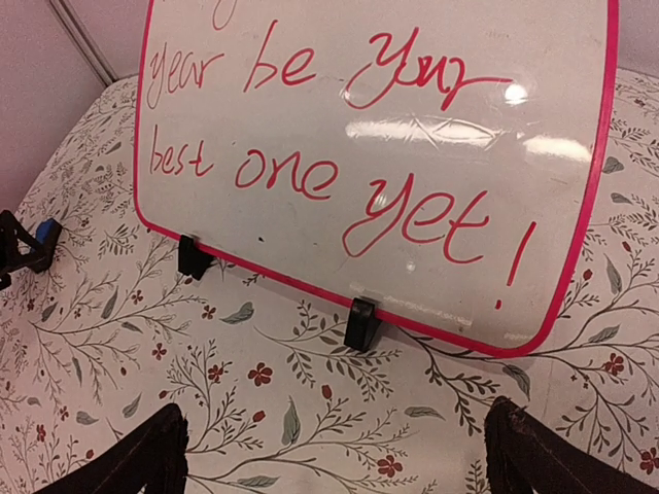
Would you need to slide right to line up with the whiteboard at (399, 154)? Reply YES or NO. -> YES
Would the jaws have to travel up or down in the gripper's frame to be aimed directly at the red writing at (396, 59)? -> up
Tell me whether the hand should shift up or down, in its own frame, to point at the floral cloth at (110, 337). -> down
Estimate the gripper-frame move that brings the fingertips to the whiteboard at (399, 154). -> 3.5 cm to the right, then 5.4 cm up, then 11.8 cm forward
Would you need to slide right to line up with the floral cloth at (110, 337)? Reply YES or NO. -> NO
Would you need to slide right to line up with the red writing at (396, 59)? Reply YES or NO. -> YES
